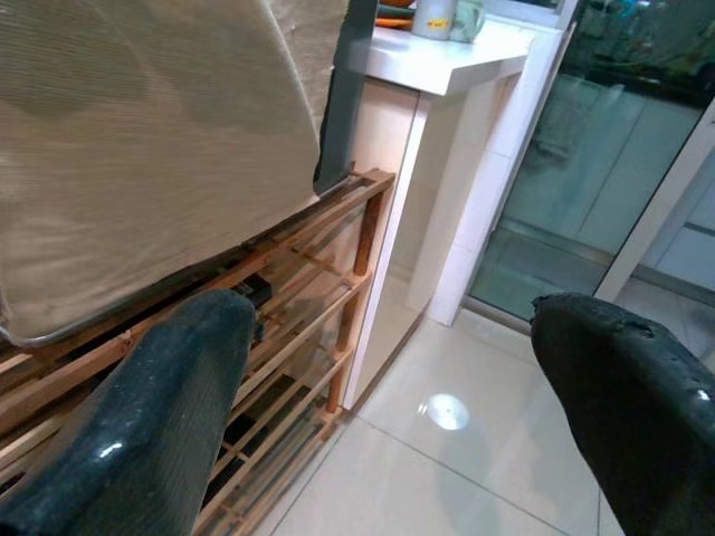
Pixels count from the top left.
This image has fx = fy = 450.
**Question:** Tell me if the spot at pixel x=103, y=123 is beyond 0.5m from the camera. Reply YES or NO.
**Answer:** NO.

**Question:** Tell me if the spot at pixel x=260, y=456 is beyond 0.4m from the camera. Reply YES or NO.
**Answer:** YES.

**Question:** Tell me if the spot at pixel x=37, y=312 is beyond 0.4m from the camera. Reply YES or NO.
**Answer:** NO.

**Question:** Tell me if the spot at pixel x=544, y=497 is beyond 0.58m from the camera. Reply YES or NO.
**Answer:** YES.

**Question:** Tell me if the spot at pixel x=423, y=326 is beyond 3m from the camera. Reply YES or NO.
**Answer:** NO.

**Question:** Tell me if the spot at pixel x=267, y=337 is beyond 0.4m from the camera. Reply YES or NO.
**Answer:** YES.

